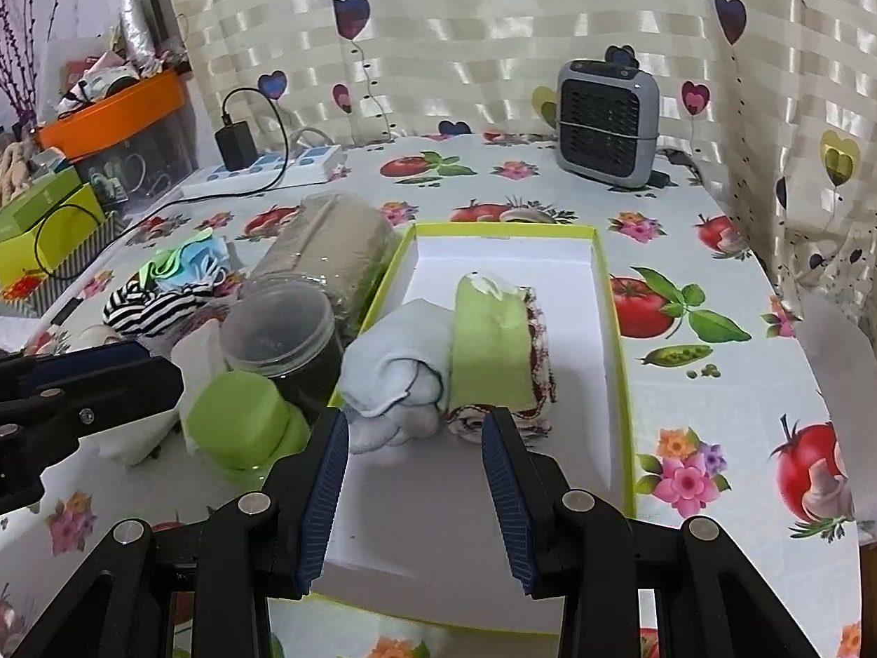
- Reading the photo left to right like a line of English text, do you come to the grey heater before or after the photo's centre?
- After.
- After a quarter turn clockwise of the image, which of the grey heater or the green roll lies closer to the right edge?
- The grey heater.
